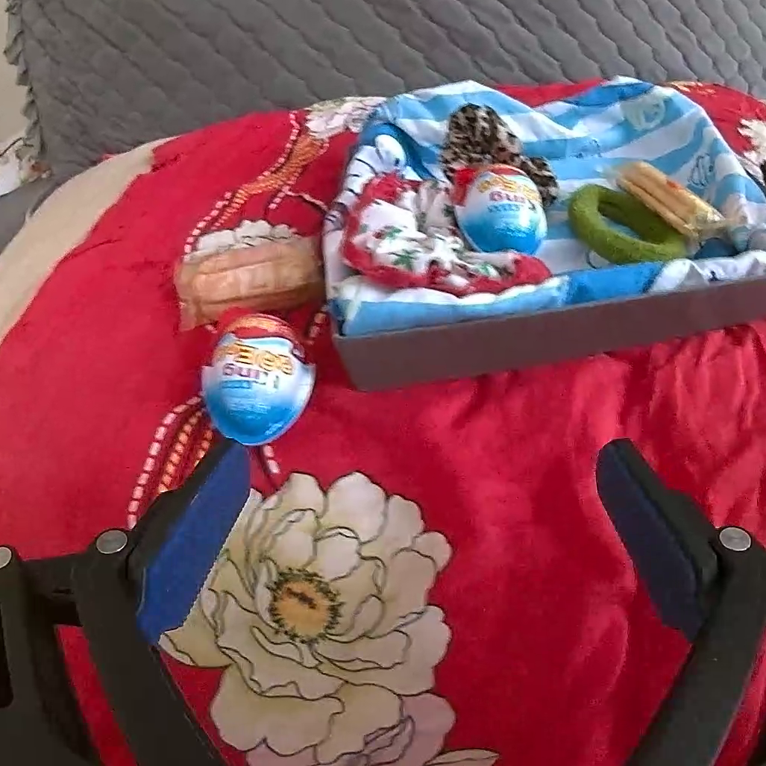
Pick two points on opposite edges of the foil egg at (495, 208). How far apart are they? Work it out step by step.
Actual span ≈ 5.1 cm
Opposite edges: (453, 206), (544, 211)
Span in pixels = √((544 - 453)² + (211 - 206)²) = 91 px
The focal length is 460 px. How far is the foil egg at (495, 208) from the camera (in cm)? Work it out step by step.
Distance from the camera = focal length × actual span / span in pixels = 460 × 5.1 / 91 = 25.8 cm
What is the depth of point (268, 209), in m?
0.343
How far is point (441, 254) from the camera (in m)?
0.206
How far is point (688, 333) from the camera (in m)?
0.222
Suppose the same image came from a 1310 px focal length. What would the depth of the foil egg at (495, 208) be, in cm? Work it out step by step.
Distance from the camera = focal length × actual span / span in pixels = 1310 × 5.1 / 91 = 73.4 cm
